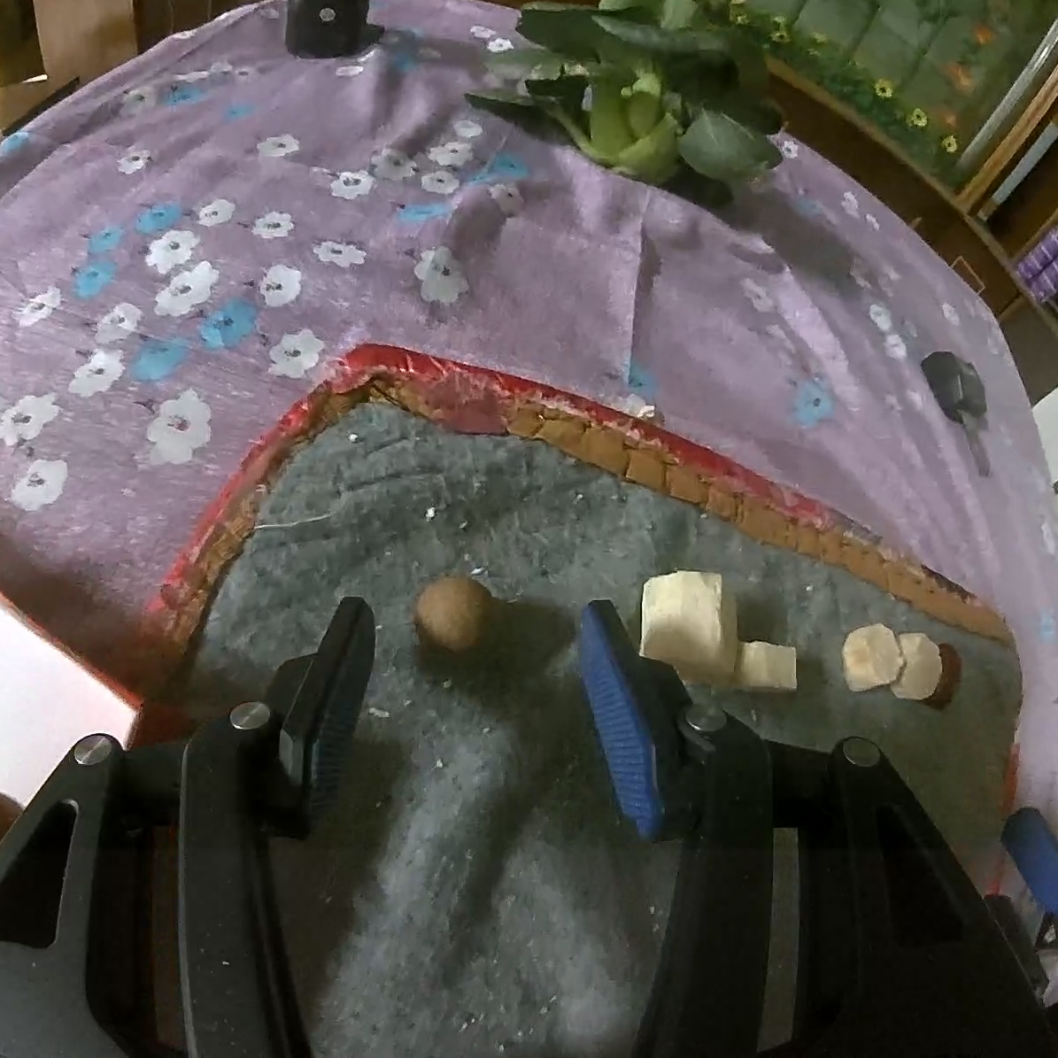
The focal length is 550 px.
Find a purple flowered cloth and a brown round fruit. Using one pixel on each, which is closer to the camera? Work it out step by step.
Purple flowered cloth: at (65, 360), depth ≈ 15.3 cm
Brown round fruit: at (453, 608), depth ≈ 12.5 cm
Depths: 12.5 < 15.3
Answer: brown round fruit
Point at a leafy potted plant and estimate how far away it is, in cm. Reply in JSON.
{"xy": [660, 92], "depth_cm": 21.6}
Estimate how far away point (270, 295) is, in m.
0.181
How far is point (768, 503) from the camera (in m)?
0.176
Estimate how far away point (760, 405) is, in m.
0.203
